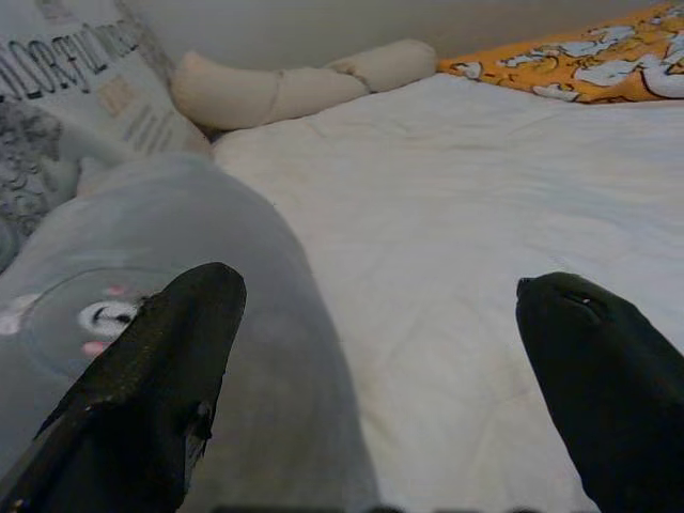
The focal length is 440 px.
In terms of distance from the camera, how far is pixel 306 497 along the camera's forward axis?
225 millimetres

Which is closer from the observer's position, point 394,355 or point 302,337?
point 302,337

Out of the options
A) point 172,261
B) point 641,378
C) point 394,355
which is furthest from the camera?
point 394,355

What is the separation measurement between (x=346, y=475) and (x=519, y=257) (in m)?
0.32

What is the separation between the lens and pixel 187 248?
0.28m

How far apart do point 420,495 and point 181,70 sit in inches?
44.78

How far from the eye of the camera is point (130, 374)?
6.2cm

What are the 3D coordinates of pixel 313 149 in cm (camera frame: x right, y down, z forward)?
(-6.9, -23.6, 94.1)

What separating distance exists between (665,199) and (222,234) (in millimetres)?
520

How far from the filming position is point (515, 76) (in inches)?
41.86

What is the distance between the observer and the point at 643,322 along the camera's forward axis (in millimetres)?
74

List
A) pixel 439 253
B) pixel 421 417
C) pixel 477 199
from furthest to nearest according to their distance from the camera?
pixel 477 199, pixel 439 253, pixel 421 417

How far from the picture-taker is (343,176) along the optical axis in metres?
0.78

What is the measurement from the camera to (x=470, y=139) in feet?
2.70

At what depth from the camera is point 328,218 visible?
2.148 feet

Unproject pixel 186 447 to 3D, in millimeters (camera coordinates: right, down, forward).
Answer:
(-26, 31, 71)

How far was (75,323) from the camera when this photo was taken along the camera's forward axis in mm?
204

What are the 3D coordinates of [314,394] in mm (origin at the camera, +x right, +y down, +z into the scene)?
(-18, 78, 252)

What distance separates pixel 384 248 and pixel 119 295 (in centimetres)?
36.6

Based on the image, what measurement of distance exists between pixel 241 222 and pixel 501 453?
0.26m

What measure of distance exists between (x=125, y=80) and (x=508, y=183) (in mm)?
667

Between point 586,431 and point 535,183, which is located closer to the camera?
point 586,431

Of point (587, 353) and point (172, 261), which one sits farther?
point (172, 261)
